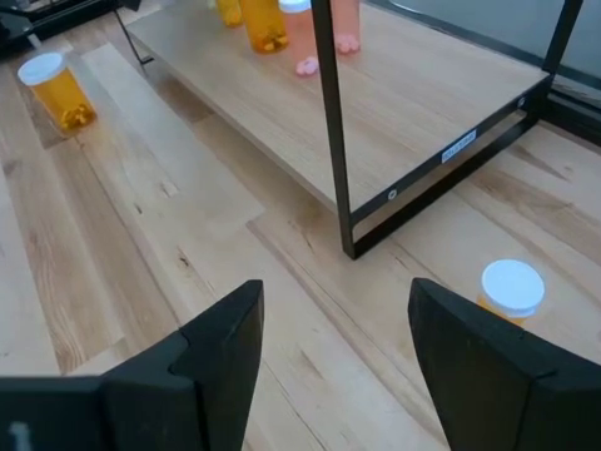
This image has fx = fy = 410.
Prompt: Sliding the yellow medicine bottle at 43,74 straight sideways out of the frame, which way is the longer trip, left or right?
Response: Right.

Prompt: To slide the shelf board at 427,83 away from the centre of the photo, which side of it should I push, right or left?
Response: Left.

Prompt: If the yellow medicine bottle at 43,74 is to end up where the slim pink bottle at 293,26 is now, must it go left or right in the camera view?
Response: Right.

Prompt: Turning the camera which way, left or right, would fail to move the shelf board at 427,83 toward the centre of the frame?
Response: Left.

